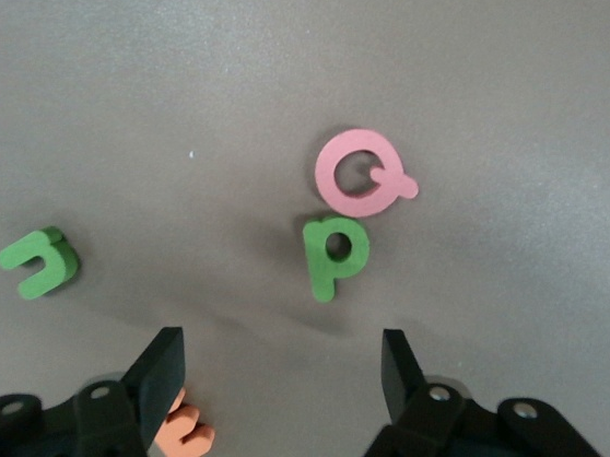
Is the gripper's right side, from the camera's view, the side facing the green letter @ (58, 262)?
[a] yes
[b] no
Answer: b
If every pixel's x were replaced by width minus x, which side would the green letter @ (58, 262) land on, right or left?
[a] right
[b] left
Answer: a
